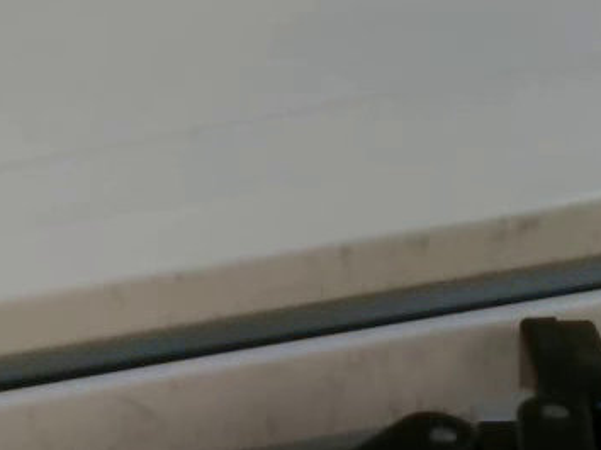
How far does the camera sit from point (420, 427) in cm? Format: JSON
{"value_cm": 13.7}
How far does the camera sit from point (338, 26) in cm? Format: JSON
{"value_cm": 29.7}
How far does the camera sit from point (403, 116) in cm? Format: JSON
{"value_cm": 25.3}
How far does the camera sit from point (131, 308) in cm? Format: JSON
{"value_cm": 22.7}
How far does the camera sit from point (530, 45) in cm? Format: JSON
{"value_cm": 26.9}
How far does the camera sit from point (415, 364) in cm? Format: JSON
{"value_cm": 22.3}
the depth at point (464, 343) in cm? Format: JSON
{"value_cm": 22.1}
